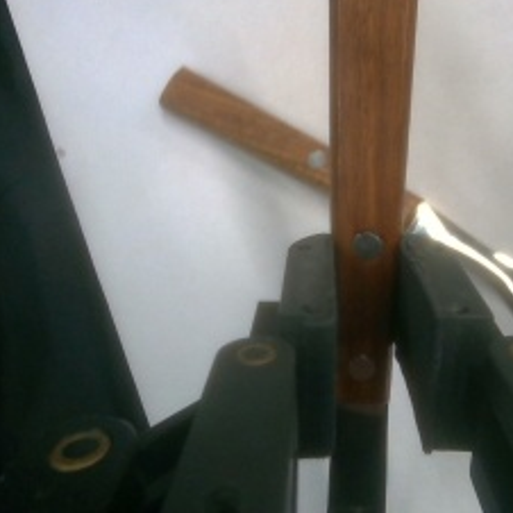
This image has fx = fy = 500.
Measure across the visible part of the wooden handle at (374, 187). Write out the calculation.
Physical size ≈ 1.1 cm
Endpoints: (334, 187), (402, 187)
Size in the image = 402 - 334 = 68 px
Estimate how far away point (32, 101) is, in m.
0.183
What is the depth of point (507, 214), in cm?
17.3
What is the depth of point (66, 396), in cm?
16.8
